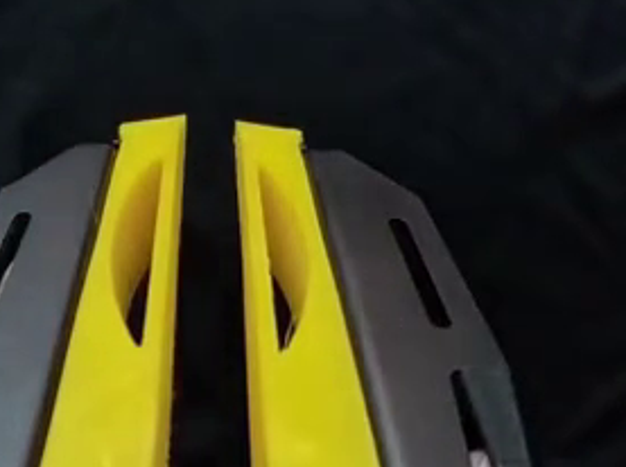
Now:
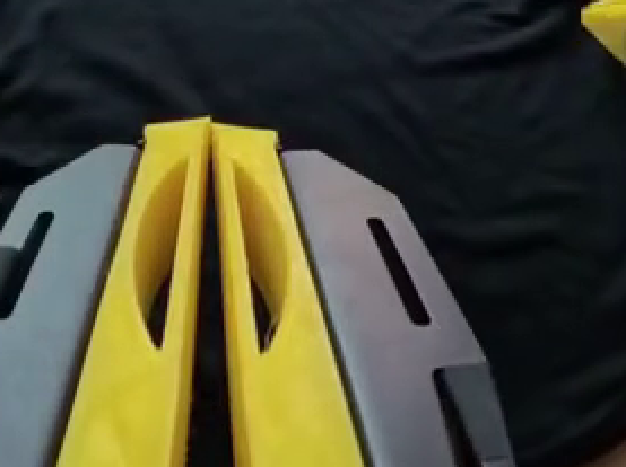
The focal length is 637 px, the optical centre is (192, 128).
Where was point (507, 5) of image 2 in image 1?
out of view
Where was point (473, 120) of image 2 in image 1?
out of view
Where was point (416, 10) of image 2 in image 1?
out of view
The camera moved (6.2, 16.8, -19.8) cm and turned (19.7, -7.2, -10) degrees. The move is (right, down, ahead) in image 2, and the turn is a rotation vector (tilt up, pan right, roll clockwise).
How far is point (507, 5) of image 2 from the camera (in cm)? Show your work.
Same point in image 1: out of view, so can't triangulate
Depth ~ 49.6 cm
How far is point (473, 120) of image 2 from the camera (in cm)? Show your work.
Same point in image 1: out of view, so can't triangulate
Depth ~ 41.2 cm
